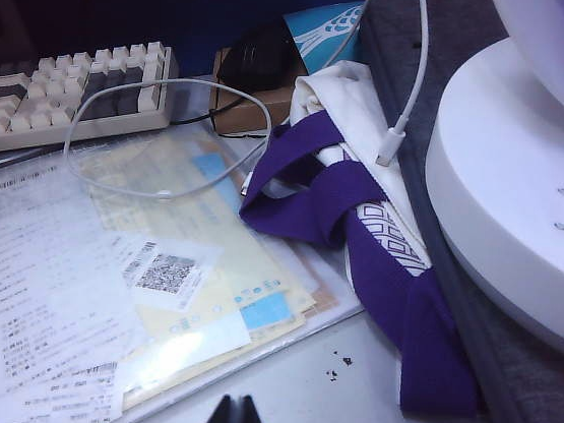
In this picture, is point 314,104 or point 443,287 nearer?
point 443,287

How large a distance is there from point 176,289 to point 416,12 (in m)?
0.275

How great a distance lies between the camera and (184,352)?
244mm

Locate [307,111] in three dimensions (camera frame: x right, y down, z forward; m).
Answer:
(0.019, -0.073, 0.339)

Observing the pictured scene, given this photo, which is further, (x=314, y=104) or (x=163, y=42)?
(x=163, y=42)

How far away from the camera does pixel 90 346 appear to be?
25.1cm

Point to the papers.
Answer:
(41, 315)

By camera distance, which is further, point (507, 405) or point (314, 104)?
point (314, 104)

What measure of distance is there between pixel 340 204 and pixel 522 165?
0.103 metres

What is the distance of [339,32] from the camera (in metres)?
0.453

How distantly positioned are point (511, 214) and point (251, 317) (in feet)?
0.481

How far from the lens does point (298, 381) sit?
23.2 centimetres

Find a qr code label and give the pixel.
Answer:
(164, 274)

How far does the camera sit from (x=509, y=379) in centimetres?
17.5

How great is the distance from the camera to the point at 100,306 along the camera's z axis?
27.2cm

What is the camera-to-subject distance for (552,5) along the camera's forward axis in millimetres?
174

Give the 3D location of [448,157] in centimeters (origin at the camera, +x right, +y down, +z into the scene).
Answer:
(7.0, -2.3, 19.5)

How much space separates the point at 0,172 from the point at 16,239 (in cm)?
12.9

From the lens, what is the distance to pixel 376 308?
24.3 cm
